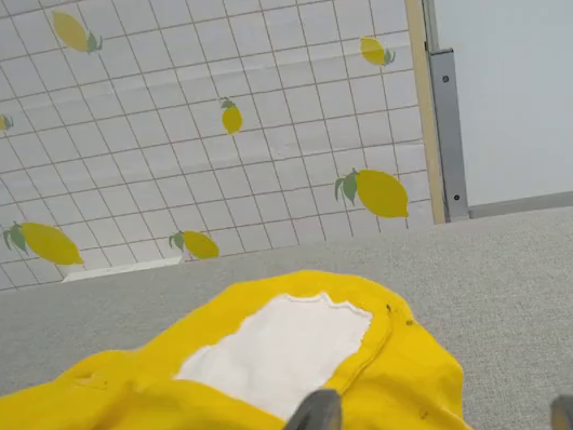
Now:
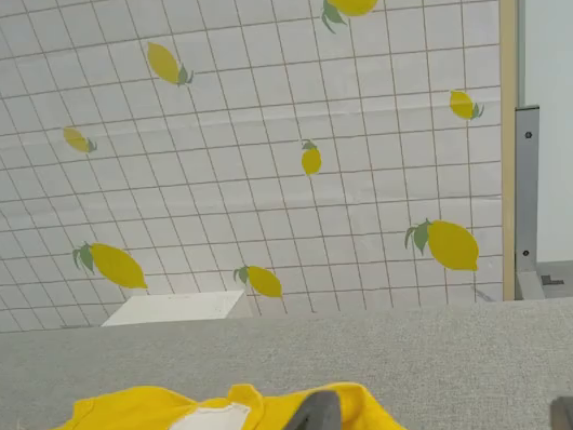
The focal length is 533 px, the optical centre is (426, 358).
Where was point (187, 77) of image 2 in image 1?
[96, 44]
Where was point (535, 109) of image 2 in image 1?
[449, 53]
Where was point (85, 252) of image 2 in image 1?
[16, 232]
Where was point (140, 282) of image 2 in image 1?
[75, 258]
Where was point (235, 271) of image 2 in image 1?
[170, 238]
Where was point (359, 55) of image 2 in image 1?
[266, 8]
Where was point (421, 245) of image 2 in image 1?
[351, 196]
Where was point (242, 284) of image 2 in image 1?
[179, 250]
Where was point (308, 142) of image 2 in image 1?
[226, 100]
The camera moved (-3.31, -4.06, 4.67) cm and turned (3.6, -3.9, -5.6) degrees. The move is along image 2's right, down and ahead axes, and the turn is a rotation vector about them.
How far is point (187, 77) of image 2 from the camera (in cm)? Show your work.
Same point in image 1: (96, 44)
Lens distortion: too large to triangulate
Depth by eye: about 73.3 cm
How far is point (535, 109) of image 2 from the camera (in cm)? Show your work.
Same point in image 1: (449, 53)
Lens distortion: small
Without the rotation = (449, 53) rotated by (-3.6, 3.9, 5.6) degrees = (511, 99)
Disparity in x = 511 - 535 = -24 px
Pixels from centre = 511 - 426 = 85 px
Depth = (focal length * move right - pixels from centre * move ahead) / disparity = (533 * (-3.31) - 85 * 4.67) / (-24) = (-1764.23 - 396.95) / (-24) = -2161.18 / (-24) = 90.0 cm
